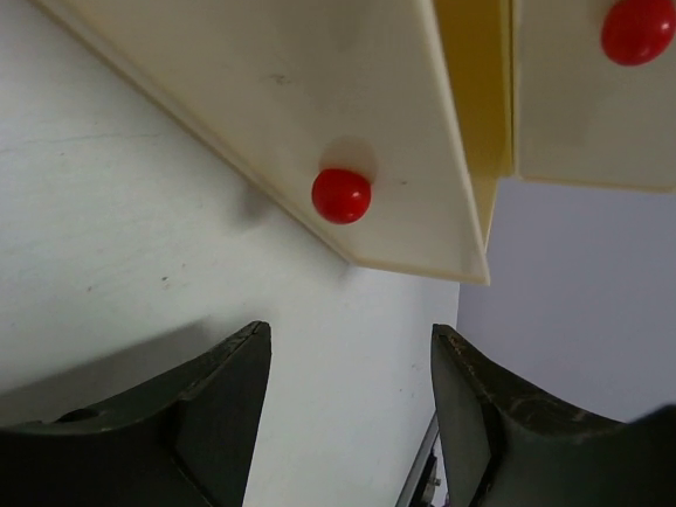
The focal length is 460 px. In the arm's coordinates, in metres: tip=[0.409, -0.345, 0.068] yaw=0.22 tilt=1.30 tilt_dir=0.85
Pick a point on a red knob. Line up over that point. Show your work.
Red knob: at (640, 25)
Going straight down, the gripper lands at: (228, 316)
Offset right in the picture ≈ 0.026 m
Offset up in the picture ≈ 0.089 m
Picture right, in the arm's axes = (cos(yaw), sin(yaw)) = (cos(0.22), sin(0.22)) = (0.976, 0.218)
Picture up, in the arm's axes = (-sin(yaw), cos(yaw)) = (-0.218, 0.976)
Move = offset right * picture right + offset up * picture up = 0.026 * (0.976, 0.218) + 0.089 * (-0.218, 0.976) = (0.006, 0.093) m
Goal = tip + move = (0.409, -0.345) + (0.006, 0.093) = (0.415, -0.252) m
Length of the move = sqrt(0.006^2 + 0.093^2) = 0.093 m
Lined up before moving (within 0.02 m)? 0.093 >= 0.02, so no
